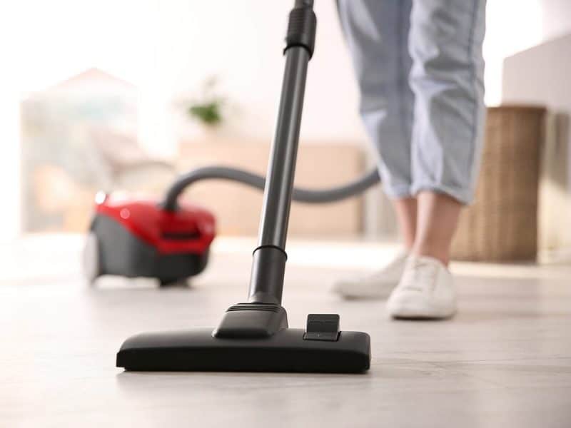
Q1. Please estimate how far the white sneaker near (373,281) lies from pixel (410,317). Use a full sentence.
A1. The distance from the white sneaker near (373,281) to pixel (410,317) is 0.33 meters.

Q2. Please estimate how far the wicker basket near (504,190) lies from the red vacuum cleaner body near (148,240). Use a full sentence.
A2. The distance from the wicker basket near (504,190) to the red vacuum cleaner body near (148,240) is 1.27 meters.

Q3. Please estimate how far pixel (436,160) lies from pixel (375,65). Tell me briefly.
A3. The distance from pixel (436,160) to pixel (375,65) is 0.34 meters.

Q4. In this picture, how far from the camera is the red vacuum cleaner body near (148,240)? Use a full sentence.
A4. The z-distance from the camera to the red vacuum cleaner body near (148,240) is 2.40 meters.

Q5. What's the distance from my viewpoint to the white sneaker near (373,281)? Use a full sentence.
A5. The white sneaker near (373,281) appears at a camera distance of 2.20 meters.

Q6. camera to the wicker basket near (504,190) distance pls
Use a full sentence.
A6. The wicker basket near (504,190) appears at a camera distance of 3.26 meters.

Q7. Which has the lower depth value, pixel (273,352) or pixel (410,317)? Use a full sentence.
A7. Of the two, pixel (273,352) and pixel (410,317), the one nearest the camera is pixel (273,352).

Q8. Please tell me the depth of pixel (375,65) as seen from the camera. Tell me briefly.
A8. Pixel (375,65) lies at roughly 2.22 meters from the camera.

